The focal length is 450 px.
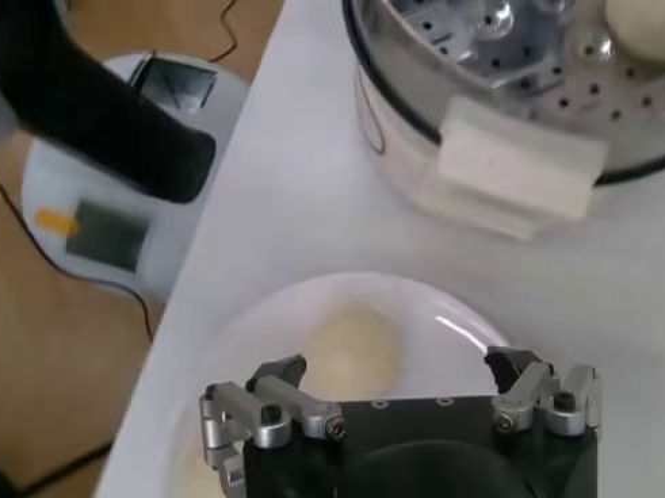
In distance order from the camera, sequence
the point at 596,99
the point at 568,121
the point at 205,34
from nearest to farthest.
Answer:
the point at 568,121, the point at 596,99, the point at 205,34

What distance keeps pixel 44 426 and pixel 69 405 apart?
72 mm

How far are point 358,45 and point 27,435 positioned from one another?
123.2 cm

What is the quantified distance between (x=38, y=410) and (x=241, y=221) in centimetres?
100.5

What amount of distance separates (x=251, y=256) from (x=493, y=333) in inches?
9.04

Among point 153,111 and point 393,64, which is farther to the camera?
point 153,111

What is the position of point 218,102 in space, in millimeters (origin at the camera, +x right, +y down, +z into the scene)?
(-259, -338, 1061)

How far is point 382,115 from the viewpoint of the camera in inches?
13.51

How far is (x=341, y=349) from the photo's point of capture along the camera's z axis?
38.7 centimetres

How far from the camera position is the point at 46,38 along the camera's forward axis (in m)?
0.680

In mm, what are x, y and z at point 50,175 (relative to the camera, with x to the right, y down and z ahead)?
(-598, -157, 1007)

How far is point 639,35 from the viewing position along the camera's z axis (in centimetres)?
27.7

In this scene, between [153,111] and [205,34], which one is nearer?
[153,111]

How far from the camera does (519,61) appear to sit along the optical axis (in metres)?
0.291

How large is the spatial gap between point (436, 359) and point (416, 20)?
0.266m

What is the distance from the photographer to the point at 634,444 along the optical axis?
36.0cm

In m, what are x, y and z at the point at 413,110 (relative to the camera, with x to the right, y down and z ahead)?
(0.053, -0.089, 0.284)

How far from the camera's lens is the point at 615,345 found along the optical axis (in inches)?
15.06

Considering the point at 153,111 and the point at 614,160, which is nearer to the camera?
the point at 614,160

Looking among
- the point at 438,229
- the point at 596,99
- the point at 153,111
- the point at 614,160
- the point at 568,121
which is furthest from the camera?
the point at 153,111

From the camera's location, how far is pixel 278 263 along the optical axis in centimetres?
42.1

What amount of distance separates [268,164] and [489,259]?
0.232 metres

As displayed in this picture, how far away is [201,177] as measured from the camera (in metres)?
0.986
